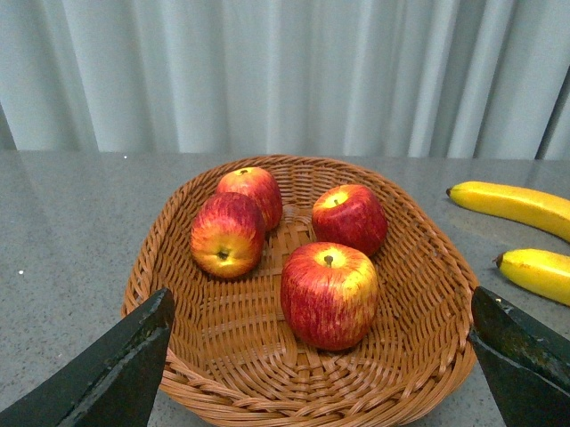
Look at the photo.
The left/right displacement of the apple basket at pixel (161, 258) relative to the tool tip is 10.3 cm to the left.
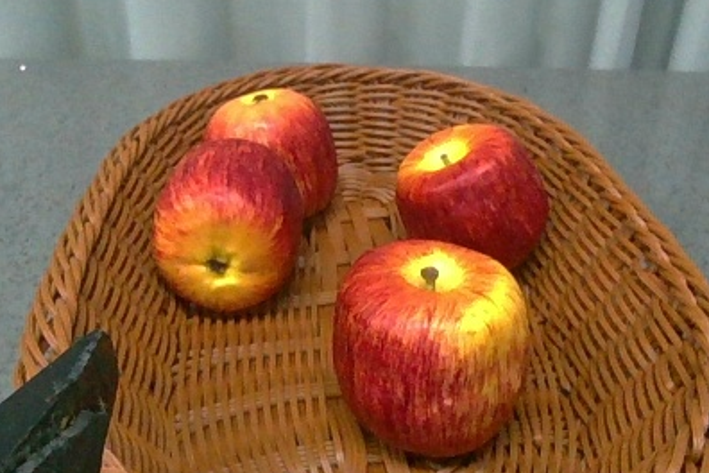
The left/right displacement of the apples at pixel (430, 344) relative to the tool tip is 2.0 cm to the right.
